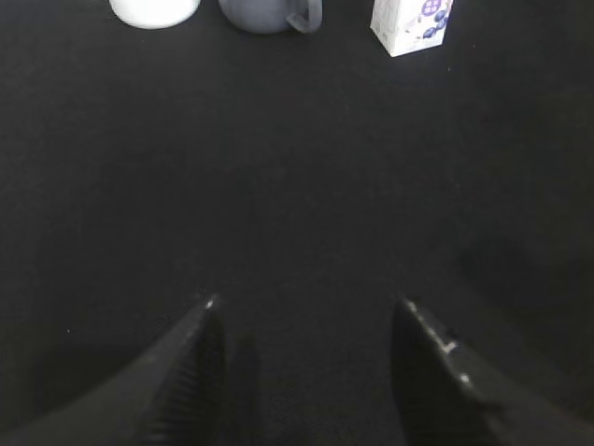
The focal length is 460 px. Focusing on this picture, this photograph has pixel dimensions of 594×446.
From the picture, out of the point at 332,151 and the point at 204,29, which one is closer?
the point at 332,151

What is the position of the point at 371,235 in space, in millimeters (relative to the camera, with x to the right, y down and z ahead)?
(51, 8, 318)

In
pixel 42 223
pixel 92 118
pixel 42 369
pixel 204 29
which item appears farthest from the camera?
pixel 204 29

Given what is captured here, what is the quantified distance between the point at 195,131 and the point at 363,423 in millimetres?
245

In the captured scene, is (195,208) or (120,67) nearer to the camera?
(195,208)

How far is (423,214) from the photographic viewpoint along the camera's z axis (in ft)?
1.075

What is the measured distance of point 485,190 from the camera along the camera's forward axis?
1.113 ft

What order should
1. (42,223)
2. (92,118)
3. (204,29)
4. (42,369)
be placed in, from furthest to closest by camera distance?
(204,29) > (92,118) > (42,223) > (42,369)

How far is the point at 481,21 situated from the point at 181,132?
0.312 metres

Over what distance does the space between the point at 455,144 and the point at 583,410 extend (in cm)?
19.8

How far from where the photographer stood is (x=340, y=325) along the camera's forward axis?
28.4cm

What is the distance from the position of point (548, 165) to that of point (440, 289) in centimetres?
14.3

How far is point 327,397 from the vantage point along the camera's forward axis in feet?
0.861

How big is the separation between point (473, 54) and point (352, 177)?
187 millimetres

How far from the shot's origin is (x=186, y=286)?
297mm

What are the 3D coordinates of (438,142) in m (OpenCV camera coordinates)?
(0.112, -0.064, 0.364)

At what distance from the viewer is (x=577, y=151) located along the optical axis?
36.0cm

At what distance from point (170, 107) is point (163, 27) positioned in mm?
110

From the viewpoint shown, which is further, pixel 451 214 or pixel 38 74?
pixel 38 74

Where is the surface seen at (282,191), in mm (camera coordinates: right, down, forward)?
(-11, -23, 338)

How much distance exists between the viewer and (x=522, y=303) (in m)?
0.293

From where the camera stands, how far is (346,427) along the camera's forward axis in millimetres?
254

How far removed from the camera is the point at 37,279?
299 mm
